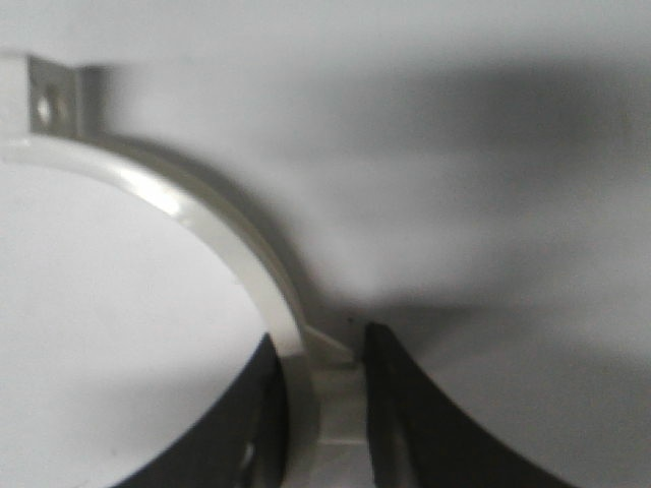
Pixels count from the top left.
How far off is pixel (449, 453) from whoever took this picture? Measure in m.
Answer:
0.07m
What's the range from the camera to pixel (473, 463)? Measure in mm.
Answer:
64mm
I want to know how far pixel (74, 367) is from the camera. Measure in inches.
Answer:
5in
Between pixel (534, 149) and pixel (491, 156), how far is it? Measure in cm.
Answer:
1cm
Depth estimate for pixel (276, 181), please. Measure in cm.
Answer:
12cm
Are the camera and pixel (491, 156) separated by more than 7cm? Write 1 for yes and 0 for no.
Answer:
1
